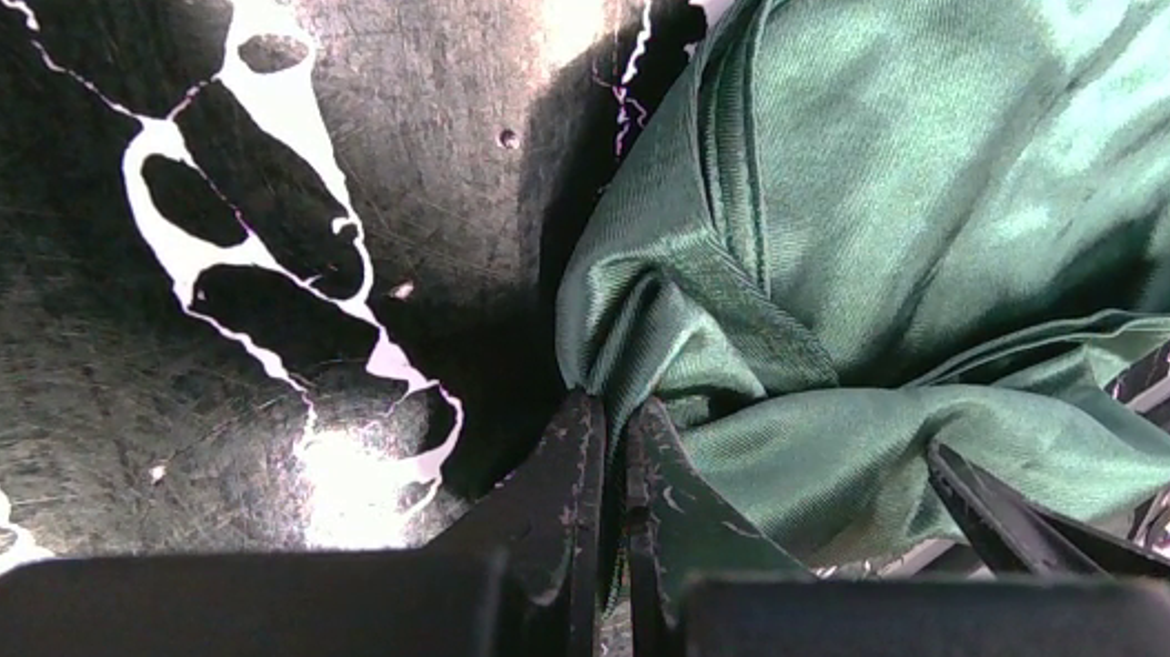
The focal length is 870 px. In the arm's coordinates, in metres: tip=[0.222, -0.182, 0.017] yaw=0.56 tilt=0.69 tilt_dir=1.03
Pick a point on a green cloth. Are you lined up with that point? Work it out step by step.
Green cloth: pixel (913, 207)
Where the gripper would land if lowered vertically: (592, 383)
Gap right in the image ~ 0.079 m
Gap up in the image ~ 0.014 m
Image right, in the arm's axes = (cos(yaw), sin(yaw)) = (cos(0.56), sin(0.56)) = (0.847, 0.531)
Image up, in the arm's axes = (-sin(yaw), cos(yaw)) = (-0.531, 0.847)
Move = gap right * image right + gap up * image up = 0.079 * (0.847, 0.531) + 0.014 * (-0.531, 0.847) = (0.059, 0.054) m
Goal = tip + move = (0.222, -0.182) + (0.059, 0.054) = (0.281, -0.128) m
Length of the move = sqrt(0.059**2 + 0.054**2) = 0.080 m
Lined up (within 0.02 m)? 0.080 >= 0.02, so no
